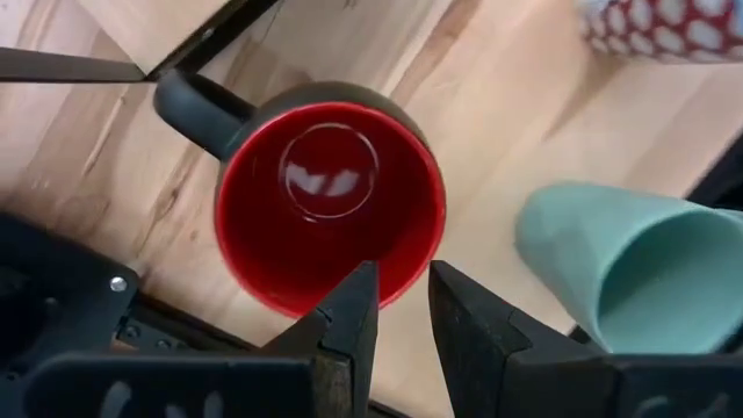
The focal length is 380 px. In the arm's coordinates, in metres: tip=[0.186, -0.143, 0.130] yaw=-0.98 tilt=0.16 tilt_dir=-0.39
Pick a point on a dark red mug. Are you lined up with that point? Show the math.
Dark red mug: pixel (331, 203)
Where the gripper would land: (364, 192)
Gap right in the picture ≈ -0.020 m
Gap up in the picture ≈ -0.007 m
Picture right, in the arm's axes = (cos(yaw), sin(yaw)) = (cos(-0.98), sin(-0.98)) = (0.557, -0.830)
Picture up, in the arm's axes = (-sin(yaw), cos(yaw)) = (0.830, 0.557)
Move = gap right × picture right + gap up × picture up = -0.020 × (0.557, -0.830) + (-0.007) × (0.830, 0.557) = (-0.017, 0.013) m
Target = tip + move = (0.186, -0.143) + (-0.017, 0.013) = (0.169, -0.130) m
Distance to move = √((-0.017)² + 0.013²) = 0.021 m
Lined up (within 0.02 m)? 0.021 ≥ 0.02, so no
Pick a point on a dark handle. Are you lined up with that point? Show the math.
Dark handle: pixel (190, 105)
Where the gripper would land: (364, 192)
Gap right in the picture ≈ -0.071 m
Gap up in the picture ≈ 0.050 m
Picture right, in the arm's axes = (cos(yaw), sin(yaw)) = (cos(-0.98), sin(-0.98)) = (0.557, -0.830)
Picture up, in the arm's axes = (-sin(yaw), cos(yaw)) = (0.830, 0.557)
Move = gap right × picture right + gap up × picture up = -0.071 × (0.557, -0.830) + 0.050 × (0.830, 0.557) = (0.002, 0.087) m
Target = tip + move = (0.186, -0.143) + (0.002, 0.087) = (0.188, -0.056) m
Distance to move = √(0.002² + 0.087²) = 0.087 m
Lined up (within 0.02 m)? 0.087 ≥ 0.02, so no
